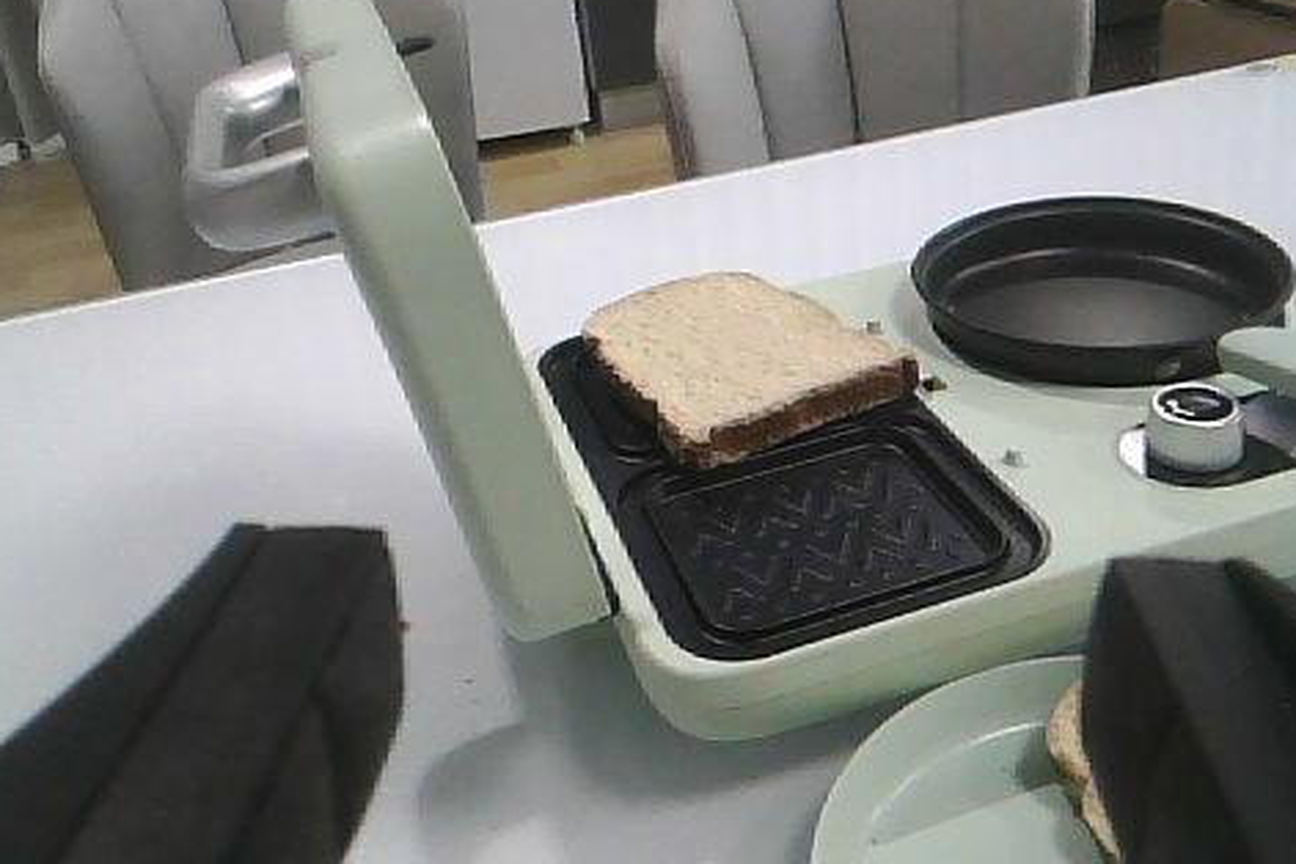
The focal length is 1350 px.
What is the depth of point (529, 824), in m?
0.443
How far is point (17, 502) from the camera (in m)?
0.656
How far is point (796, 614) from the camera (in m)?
0.437
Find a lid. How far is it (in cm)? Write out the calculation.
Position in the image: (383, 171)
Endpoints: (381, 333), (494, 289)
Span in the image = sqrt((494 - 381)^2 + (333 - 289)^2) = 121 px
Real span ≈ 3.0 cm
Distance = focal length * real span / span in the image = 1350 * 3.0 / 121 = 33.5 cm
